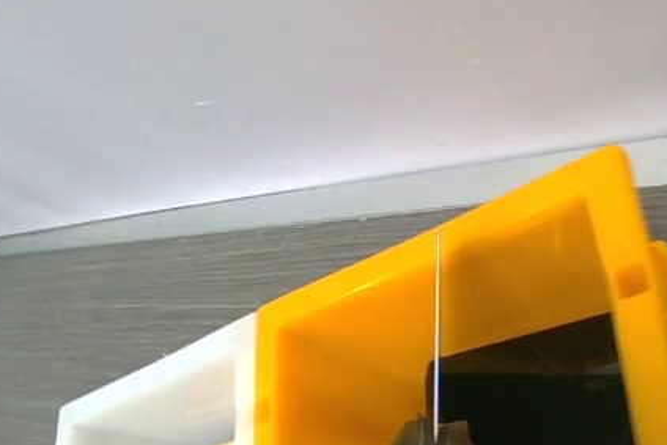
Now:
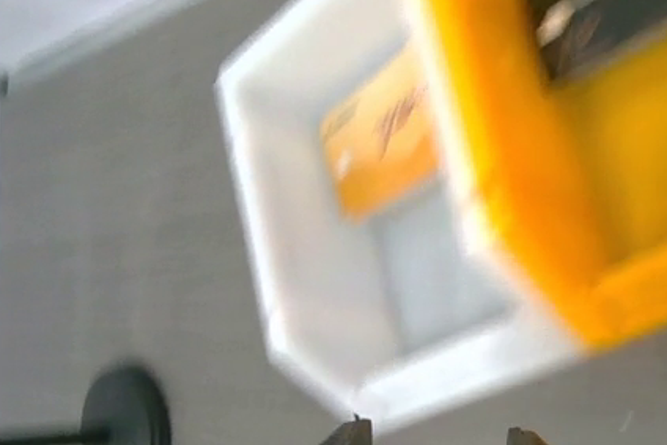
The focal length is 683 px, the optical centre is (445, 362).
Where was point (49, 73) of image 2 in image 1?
[0, 258]
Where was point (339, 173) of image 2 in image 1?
out of view
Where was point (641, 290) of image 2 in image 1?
out of view
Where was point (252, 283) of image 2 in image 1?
out of view
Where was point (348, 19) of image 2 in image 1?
[207, 390]
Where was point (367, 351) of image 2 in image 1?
out of view
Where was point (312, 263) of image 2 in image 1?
out of view
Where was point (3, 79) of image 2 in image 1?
out of view
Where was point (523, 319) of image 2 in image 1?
out of view
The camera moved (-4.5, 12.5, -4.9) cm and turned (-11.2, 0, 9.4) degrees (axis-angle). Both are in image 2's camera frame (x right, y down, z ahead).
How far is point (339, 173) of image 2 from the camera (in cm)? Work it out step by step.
Match in image 1: out of view, so can't triangulate
Depth by eye: about 33.9 cm
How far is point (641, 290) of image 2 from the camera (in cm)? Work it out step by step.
Match in image 1: out of view, so can't triangulate
Depth by eye: about 23.5 cm
